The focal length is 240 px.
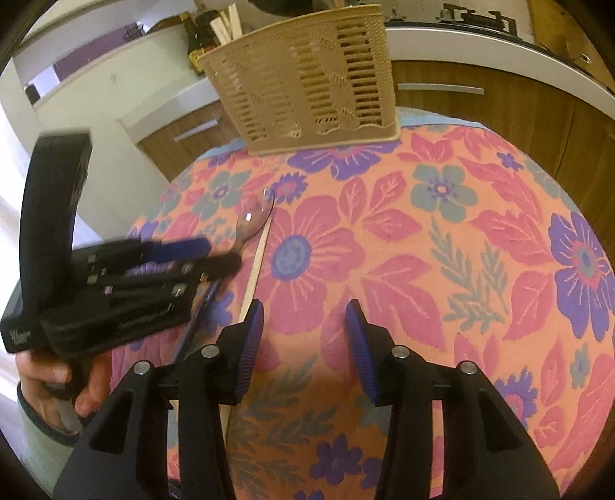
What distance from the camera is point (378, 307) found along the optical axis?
0.135 metres

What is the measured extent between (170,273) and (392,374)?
0.122 metres

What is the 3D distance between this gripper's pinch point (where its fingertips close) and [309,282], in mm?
33

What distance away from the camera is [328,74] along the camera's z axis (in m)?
0.170

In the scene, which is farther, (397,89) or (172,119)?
(172,119)

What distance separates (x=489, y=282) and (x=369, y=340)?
98mm

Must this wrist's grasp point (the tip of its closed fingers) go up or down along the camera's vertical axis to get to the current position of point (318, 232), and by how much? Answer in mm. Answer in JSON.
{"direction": "up", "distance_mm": 50}

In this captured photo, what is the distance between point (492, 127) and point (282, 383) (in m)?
0.472

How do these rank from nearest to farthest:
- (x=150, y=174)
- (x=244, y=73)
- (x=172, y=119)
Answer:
(x=244, y=73)
(x=172, y=119)
(x=150, y=174)

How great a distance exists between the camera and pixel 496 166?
16.2 centimetres

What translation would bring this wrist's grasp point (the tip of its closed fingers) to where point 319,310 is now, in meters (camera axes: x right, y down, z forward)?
(0.007, 0.001, 0.017)

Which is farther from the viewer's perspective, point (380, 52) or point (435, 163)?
point (435, 163)

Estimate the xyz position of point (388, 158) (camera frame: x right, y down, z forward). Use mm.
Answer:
(79, -89, 206)

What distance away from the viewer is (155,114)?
1.270ft

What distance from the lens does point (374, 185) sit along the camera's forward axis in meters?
0.191

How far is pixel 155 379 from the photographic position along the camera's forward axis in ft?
0.205

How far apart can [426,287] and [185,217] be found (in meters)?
0.256

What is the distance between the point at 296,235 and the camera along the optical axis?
18.6 centimetres

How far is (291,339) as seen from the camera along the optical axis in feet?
0.461

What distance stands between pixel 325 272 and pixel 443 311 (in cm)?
8.2

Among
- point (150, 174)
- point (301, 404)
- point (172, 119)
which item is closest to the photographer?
point (301, 404)

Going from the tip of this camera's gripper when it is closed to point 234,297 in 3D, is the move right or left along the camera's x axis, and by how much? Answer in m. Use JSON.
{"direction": "left", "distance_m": 0.055}

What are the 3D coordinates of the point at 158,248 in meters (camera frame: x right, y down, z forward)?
(-0.121, -0.002, 0.166)

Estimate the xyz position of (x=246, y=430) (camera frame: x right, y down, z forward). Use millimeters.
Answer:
(-38, 113, 113)

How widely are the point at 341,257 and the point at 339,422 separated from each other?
10.7 cm

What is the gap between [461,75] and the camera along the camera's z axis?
0.732ft

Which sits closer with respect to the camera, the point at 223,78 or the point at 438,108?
the point at 223,78
